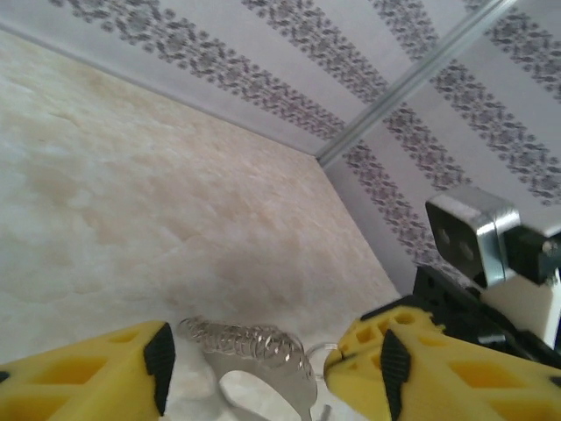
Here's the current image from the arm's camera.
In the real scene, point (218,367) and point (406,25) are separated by 27.7 in, point to point.
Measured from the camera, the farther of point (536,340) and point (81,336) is point (81,336).
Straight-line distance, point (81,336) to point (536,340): 10.8 in.
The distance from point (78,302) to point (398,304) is 8.8 in.
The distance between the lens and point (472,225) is 6.1 in.
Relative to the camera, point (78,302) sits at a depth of 9.9 in.
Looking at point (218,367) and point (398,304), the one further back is point (218,367).
